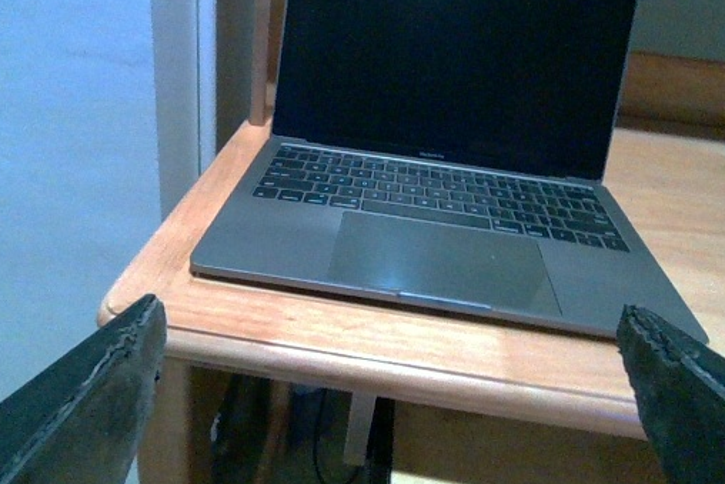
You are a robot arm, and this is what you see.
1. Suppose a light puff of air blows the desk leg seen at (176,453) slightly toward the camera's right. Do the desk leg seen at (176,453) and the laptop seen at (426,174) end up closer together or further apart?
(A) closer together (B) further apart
(A)
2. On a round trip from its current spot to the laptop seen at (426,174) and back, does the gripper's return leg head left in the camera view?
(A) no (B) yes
(B)
